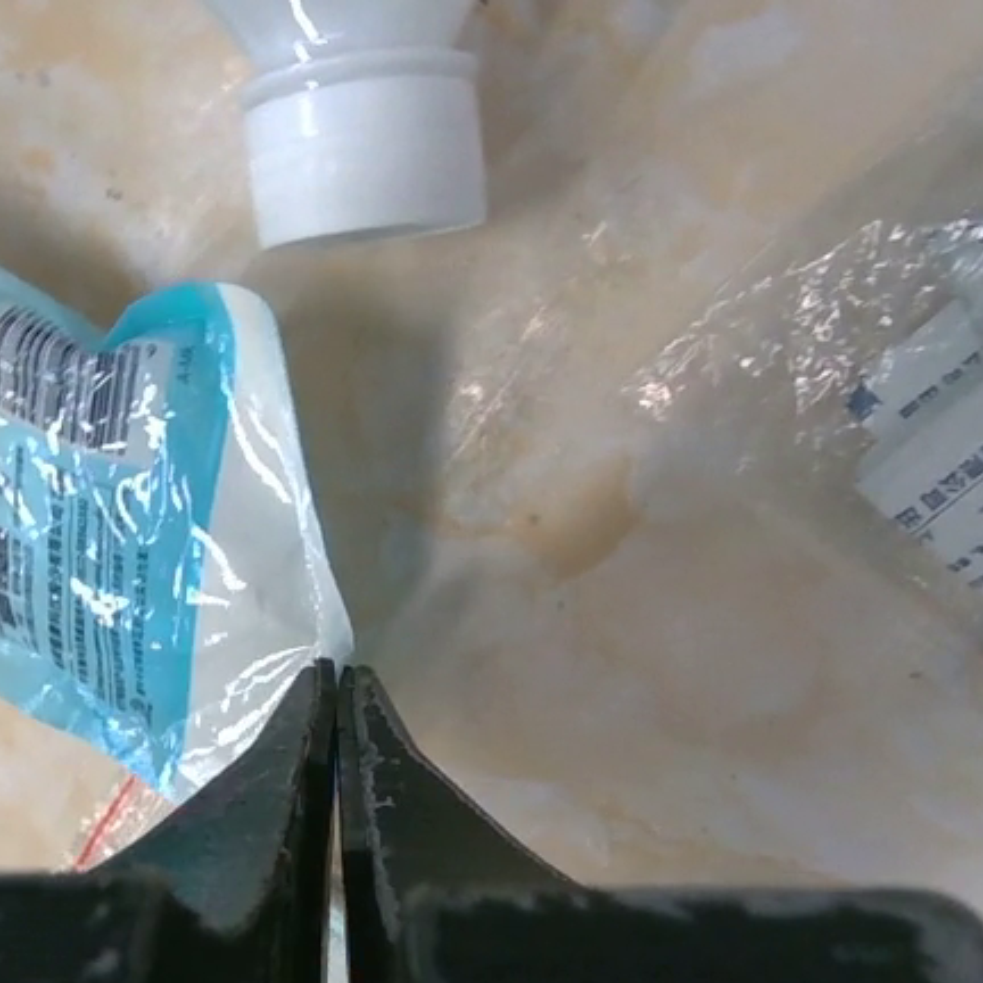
tool tip to the white bottle at pixel x=360, y=96: 82 mm.
